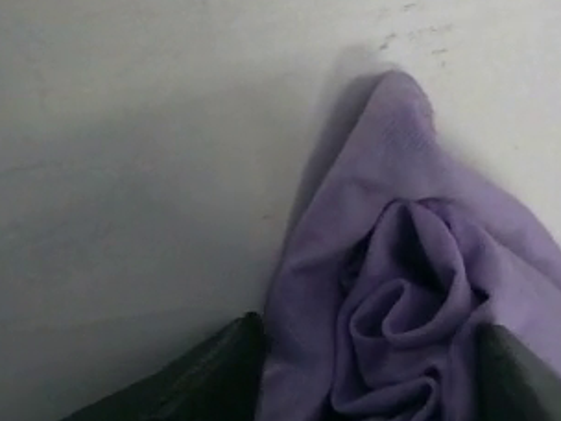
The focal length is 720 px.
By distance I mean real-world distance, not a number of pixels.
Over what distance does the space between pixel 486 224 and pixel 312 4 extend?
0.226 ft

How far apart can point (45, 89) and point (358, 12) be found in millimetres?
69

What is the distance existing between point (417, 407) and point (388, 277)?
28mm

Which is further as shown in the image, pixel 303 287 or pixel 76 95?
pixel 303 287

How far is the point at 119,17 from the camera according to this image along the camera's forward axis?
0.392 feet

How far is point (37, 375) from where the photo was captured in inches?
4.92

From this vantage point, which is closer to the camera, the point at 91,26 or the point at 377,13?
the point at 91,26

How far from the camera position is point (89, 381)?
0.132 meters

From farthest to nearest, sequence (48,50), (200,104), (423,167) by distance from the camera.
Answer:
(423,167) > (200,104) > (48,50)

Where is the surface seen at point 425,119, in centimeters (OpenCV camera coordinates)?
(3.2, -2.0, 15.8)

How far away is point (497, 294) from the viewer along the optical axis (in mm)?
148

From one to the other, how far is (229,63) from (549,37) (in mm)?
120

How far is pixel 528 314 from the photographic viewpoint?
16.0 centimetres

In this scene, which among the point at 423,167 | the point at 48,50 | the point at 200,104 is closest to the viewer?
the point at 48,50

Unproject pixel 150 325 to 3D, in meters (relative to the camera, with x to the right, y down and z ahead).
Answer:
(-0.024, 0.022, 0.138)

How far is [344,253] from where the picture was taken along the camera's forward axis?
0.153m

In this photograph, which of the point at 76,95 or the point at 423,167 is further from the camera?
the point at 423,167

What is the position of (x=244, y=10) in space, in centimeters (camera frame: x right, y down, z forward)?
(-0.6, -3.6, 13.5)

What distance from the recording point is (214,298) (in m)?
0.147

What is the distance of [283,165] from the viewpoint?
0.151 meters

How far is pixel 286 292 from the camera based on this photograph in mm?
152

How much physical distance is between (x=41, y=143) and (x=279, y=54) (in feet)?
0.161

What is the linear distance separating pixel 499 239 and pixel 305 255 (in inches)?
2.37
